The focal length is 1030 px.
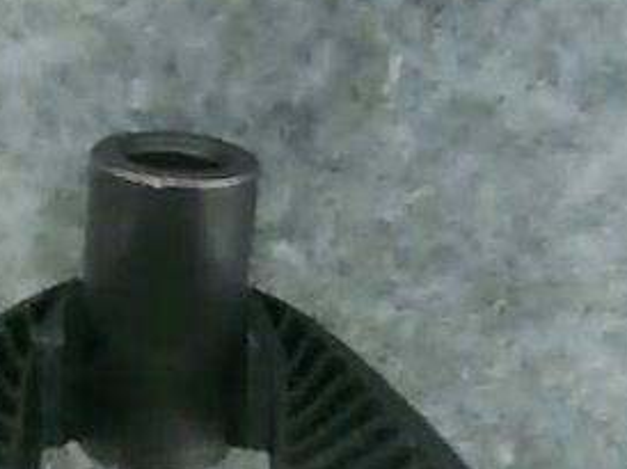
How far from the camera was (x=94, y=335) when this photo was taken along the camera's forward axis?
0.380ft

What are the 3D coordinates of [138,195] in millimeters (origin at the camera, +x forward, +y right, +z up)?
(108, -19, 4)

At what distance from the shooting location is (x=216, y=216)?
11.1cm

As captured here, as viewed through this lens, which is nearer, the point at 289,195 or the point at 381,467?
the point at 381,467

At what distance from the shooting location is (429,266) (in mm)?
138

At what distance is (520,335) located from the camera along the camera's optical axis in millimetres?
141

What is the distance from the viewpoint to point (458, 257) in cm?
13.8

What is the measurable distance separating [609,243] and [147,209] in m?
0.065

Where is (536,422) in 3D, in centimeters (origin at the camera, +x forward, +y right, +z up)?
(14.4, 3.0, -2.5)

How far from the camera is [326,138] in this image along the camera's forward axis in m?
0.132

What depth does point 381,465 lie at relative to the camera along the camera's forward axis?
10.0 centimetres

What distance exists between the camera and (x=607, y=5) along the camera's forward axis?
0.438 ft

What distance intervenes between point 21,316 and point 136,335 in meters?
0.014

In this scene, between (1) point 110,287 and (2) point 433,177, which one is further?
(2) point 433,177

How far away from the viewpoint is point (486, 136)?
0.135m

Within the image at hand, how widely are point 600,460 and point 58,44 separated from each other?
91 mm

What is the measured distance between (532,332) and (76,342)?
61mm

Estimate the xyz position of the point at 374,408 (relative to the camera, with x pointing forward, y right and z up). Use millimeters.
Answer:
(108, 6, -18)

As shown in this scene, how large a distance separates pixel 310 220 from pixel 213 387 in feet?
0.090
